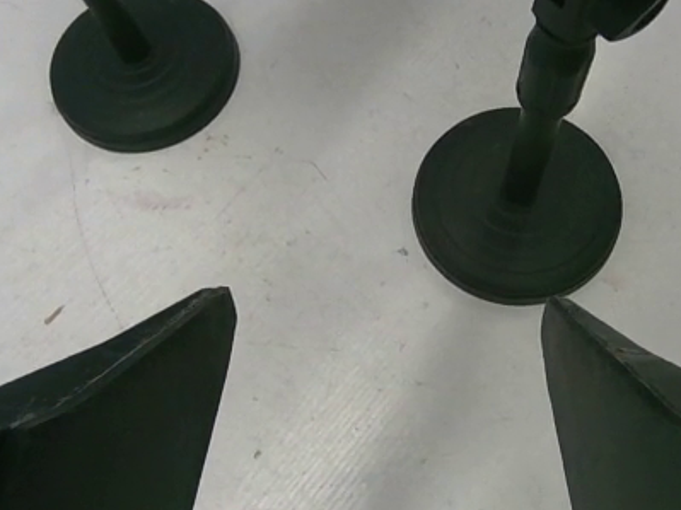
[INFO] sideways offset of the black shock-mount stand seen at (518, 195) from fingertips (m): right by 0.059
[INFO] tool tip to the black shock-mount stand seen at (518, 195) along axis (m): 0.150
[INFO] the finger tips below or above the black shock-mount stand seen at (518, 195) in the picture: below
